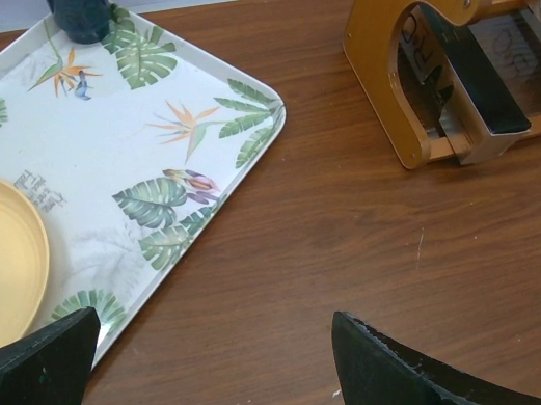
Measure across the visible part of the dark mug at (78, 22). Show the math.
Real size ≈ 5.7 cm
Edges: (55, 22), (108, 22)
Size in pixels = 108 - 55 = 53 px
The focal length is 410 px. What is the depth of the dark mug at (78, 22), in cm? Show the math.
Depth = focal length · real size / size in pixels = 410 · 5.7 / 53 = 44.1 cm
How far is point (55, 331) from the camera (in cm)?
11.5
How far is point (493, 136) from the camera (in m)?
0.352
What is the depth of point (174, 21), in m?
0.490
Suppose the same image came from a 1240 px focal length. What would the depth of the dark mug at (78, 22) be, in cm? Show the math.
Depth = focal length · real size / size in pixels = 1240 · 5.7 / 53 = 133.4 cm
